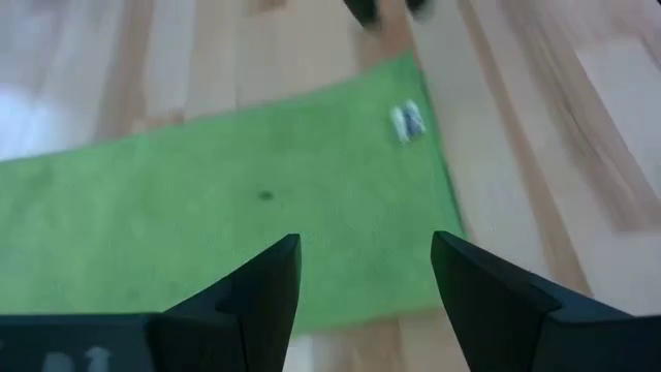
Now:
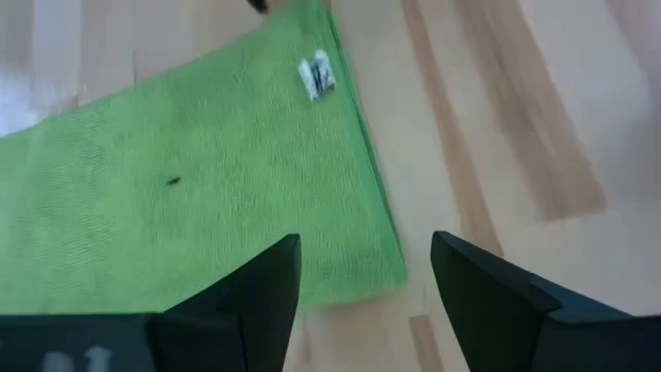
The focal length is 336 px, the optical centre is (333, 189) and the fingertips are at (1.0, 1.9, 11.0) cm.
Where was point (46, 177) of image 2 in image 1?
[149, 179]
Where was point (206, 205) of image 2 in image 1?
[294, 217]
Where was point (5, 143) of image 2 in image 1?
[111, 147]
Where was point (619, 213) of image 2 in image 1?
out of view
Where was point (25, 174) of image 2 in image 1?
[129, 174]
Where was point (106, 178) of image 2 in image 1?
[205, 186]
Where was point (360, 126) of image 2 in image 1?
[443, 165]
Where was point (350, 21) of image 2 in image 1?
[438, 79]
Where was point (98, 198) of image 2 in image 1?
[195, 203]
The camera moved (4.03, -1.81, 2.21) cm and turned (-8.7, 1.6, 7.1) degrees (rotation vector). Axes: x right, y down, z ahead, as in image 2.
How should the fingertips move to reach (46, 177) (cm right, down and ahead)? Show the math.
In image 1: (149, 179)
Lens distortion: small
Corrected for the turn = (149, 179) rotated by (8.7, -1.6, -7.1) degrees = (131, 151)
Parallax in x = 131 - 46 = 85 px
Pixels from centre = 131 - 333 = -202 px
Depth = (focal length * move right - pixels from centre * move ahead) / parallax = (336 * 4.03 - (-202) * 2.21) / 85 = (1354.08 - (-446.42)) / 85 = 1800.5 / 85 = 21.2 cm
Right of the camera ≈ -18.4 cm
Down from the camera ≈ -0.8 cm
Offset = (right, down, depth) - fingertips = (-18.4, -0.8, 21.2) - (1.0, 1.9, 11.0) = (-19.4, -2.7, 10.2) cm
Would closing now pinch that exact spot? no
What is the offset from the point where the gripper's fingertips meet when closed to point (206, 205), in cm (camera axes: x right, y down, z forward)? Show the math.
In image 1: (294, 217)
Lens distortion: small
Corrected for the turn = (294, 217) rotated by (8.7, -1.6, -7.1) degrees = (285, 171)
Parallax in x = 285 - 206 = 79 px
Pixels from centre = 285 - 333 = -48 px
Depth = (focal length * move right - pixels from centre * move ahead) / parallax = (336 * 4.03 - (-48) * 2.21) / 79 = (1354.08 - (-106.08)) / 79 = 1460.16 / 79 = 18.5 cm
Right of the camera = (x - centre x) * depth / focal length = (206 - 333) * 18.5 / 336 = -7.0 cm
Down from the camera = (y - centre y) * depth / focal length = (205 - 189) * 18.5 / 336 = 0.9 cm
Offset = (right, down, depth) - fingertips = (-7.0, 0.9, 18.5) - (1.0, 1.9, 11.0) = (-8.0, -1.0, 7.5) cm
Would closing now pinch that exact spot? no
